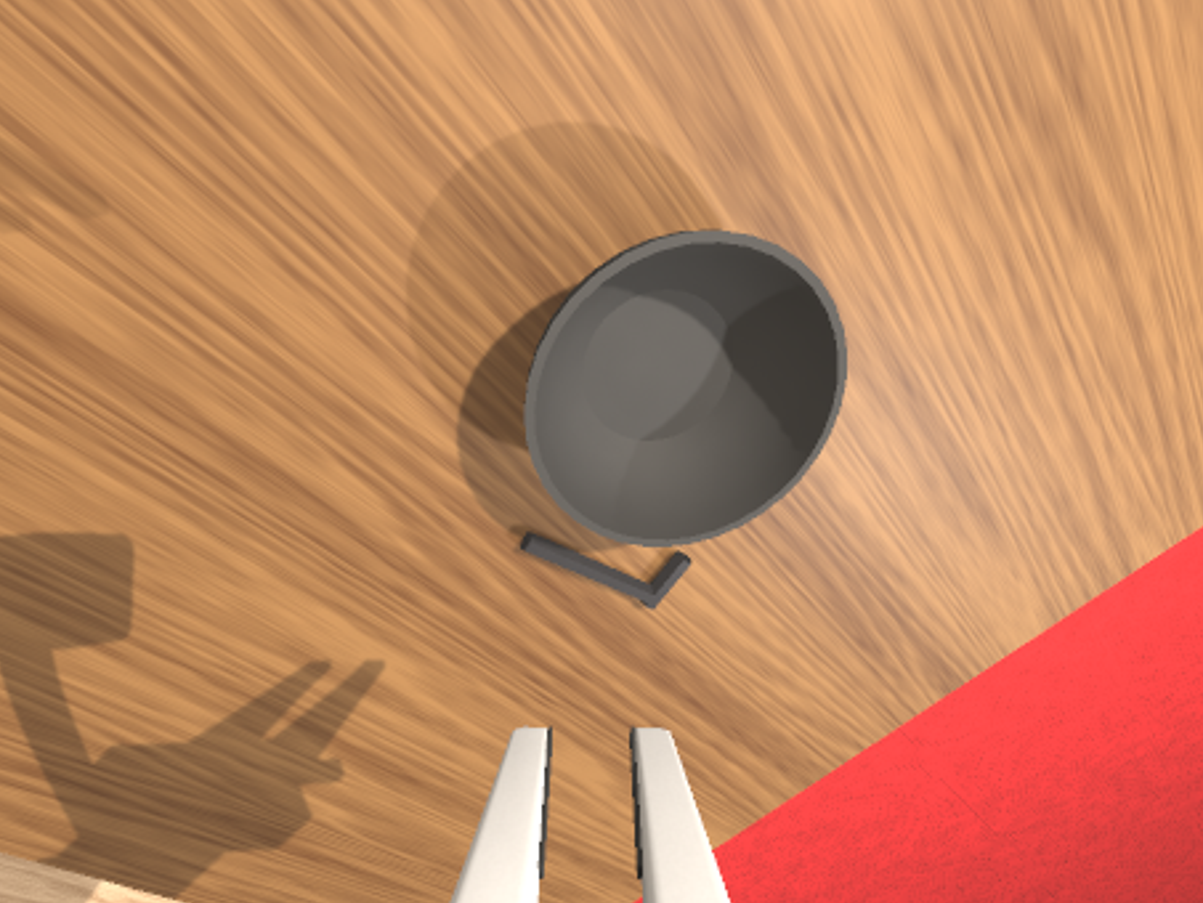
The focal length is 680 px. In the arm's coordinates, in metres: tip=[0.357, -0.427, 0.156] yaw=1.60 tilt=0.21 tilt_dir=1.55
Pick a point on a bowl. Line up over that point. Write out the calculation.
Bowl: pixel (683, 386)
Where the gripper would land: (515, 440)
Gap right in the image: about 0.061 m
Gap up in the image: about 0.017 m
Image right, in the arm's axes = (cos(yaw), sin(yaw)) = (cos(1.60), sin(1.60)) = (-0.029, 1.000)
Image up, in the arm's axes = (-sin(yaw), cos(yaw)) = (-1.000, -0.029)
Move = gap right * image right + gap up * image up = 0.061 * (-0.029, 1.000) + 0.017 * (-1.000, -0.029) = (-0.019, 0.061) m
Goal = tip + move = (0.357, -0.427) + (-0.019, 0.061) = (0.338, -0.366) m
Distance to move = sqrt((-0.019)^2 + 0.061^2) = 0.064 m
Already lined up (within 0.02 m)? 0.064 >= 0.02, so no
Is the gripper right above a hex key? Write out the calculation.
Hex key: pixel (606, 572)
Where the gripper would land: (515, 440)
Gap right in the image: about 0.033 m
Gap up in the image: about -0.060 m
Image right, in the arm's axes = (cos(yaw), sin(yaw)) = (cos(1.60), sin(1.60)) = (-0.029, 1.000)
Image up, in the arm's axes = (-sin(yaw), cos(yaw)) = (-1.000, -0.029)
Move = gap right * image right + gap up * image up = 0.033 * (-0.029, 1.000) + (-0.060) * (-1.000, -0.029) = (0.059, 0.035) m
Goal = tip + move = (0.357, -0.427) + (0.059, 0.035) = (0.416, -0.392) m
Distance to move = sqrt(0.059^2 + 0.035^2) = 0.069 m
Lined up (within 0.02 m)? 0.069 >= 0.02, so no
